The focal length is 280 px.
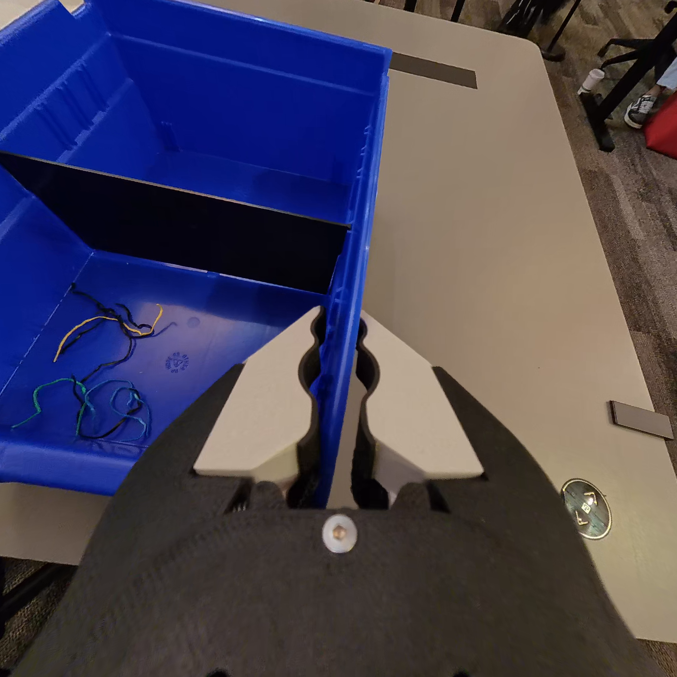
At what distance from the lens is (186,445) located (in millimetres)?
68

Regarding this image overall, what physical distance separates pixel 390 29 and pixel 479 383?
1.802 feet

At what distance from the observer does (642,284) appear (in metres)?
1.255

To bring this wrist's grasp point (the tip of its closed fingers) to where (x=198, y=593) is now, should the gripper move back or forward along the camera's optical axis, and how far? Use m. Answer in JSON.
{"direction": "back", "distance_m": 0.110}

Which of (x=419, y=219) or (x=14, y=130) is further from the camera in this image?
(x=419, y=219)

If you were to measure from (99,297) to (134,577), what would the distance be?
224 mm

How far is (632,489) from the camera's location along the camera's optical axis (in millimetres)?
198

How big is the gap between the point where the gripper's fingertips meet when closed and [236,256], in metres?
0.095

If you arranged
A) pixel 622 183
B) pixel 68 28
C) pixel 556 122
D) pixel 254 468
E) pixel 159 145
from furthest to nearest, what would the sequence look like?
pixel 622 183 > pixel 556 122 > pixel 159 145 > pixel 68 28 > pixel 254 468

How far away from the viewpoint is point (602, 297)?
26.5 cm

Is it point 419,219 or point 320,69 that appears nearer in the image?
point 320,69

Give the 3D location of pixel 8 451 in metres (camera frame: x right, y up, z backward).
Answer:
(-0.137, -0.047, -0.118)

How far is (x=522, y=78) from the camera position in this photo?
0.421 metres

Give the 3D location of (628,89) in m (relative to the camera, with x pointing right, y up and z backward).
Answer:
(1.611, 1.384, -1.578)

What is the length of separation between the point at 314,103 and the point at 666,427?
1.218ft

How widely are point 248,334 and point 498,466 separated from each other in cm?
17.8

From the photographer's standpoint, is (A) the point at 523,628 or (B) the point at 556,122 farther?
(B) the point at 556,122

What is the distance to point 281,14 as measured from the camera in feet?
1.348

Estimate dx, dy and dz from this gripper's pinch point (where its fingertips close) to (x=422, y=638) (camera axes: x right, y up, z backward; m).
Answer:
(0.011, -0.056, 0.113)

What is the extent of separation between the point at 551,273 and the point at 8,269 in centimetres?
41.2

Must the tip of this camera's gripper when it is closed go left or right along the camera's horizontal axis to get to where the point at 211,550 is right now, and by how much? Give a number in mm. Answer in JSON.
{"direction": "left", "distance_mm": 22}

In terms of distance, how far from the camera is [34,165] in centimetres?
15.4

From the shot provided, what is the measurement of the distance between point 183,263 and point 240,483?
0.663ft

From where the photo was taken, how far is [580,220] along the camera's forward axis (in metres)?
0.306

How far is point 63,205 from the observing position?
17.8 centimetres

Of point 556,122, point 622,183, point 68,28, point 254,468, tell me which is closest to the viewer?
point 254,468

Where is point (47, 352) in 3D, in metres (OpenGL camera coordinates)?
(-0.191, -0.009, -0.186)
